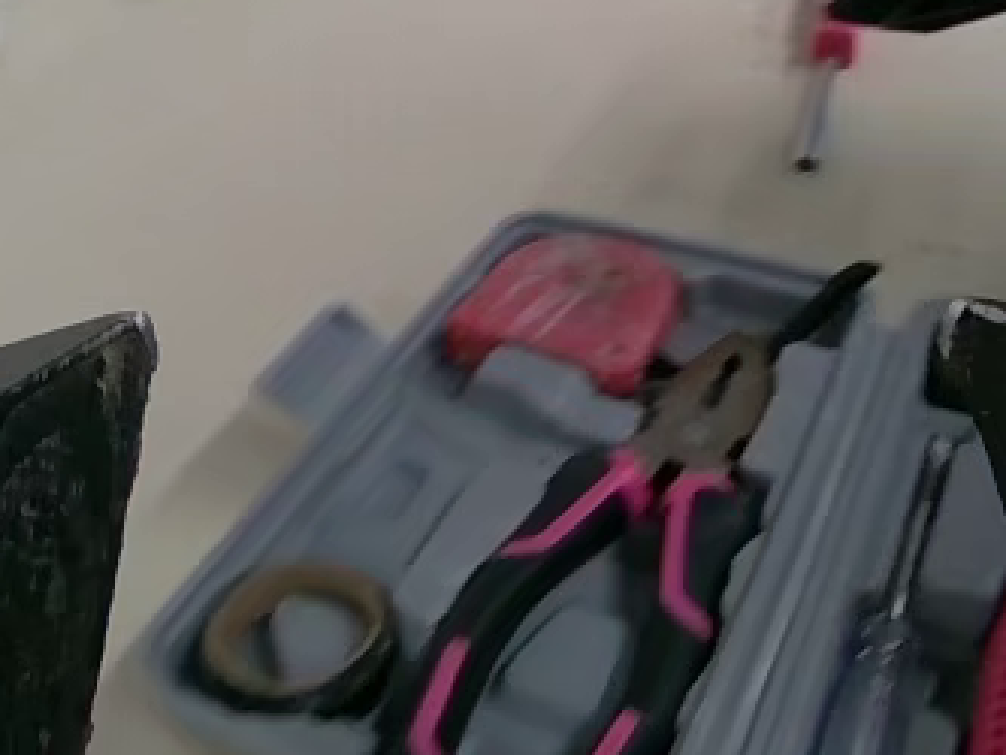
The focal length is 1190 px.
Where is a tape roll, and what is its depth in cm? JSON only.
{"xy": [231, 677], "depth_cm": 26.0}
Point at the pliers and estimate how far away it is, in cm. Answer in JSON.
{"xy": [666, 490], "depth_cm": 29.0}
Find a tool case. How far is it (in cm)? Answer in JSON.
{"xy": [430, 451], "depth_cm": 32.0}
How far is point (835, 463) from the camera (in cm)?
28.4
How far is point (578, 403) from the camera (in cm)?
32.3
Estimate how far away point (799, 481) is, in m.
0.279
